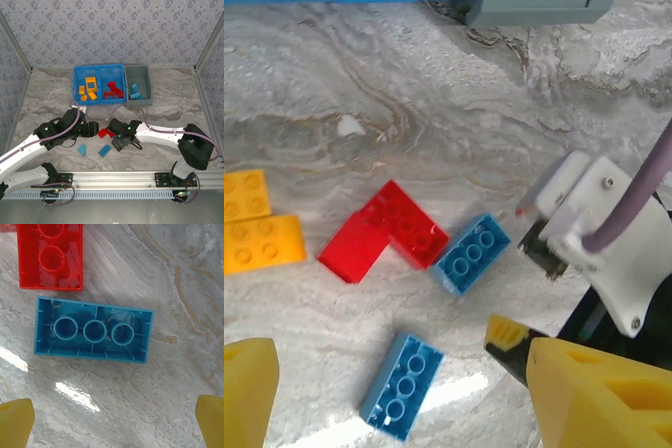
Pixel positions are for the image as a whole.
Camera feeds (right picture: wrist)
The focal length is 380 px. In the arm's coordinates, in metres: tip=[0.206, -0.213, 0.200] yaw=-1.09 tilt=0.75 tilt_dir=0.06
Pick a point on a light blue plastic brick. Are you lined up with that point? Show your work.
Light blue plastic brick: pixel (472, 253)
Where the gripper would land, going straight down: (306, 323)
Gap right in the image ≈ 0.123 m
Gap up in the image ≈ 0.052 m
Image right, in the arm's axes = (cos(yaw), sin(yaw)) = (cos(-1.09), sin(-1.09)) = (0.462, -0.887)
Image up, in the arm's axes = (-sin(yaw), cos(yaw)) = (0.887, 0.462)
Move = gap right × image right + gap up × image up = 0.123 × (0.462, -0.887) + 0.052 × (0.887, 0.462) = (0.103, -0.085) m
New position = tip + move = (0.206, -0.213) + (0.103, -0.085) = (0.309, -0.298) m
Length of the move = √(0.103² + (-0.085)²) = 0.134 m
Lined up (within 0.02 m)? 0.134 ≥ 0.02, so no
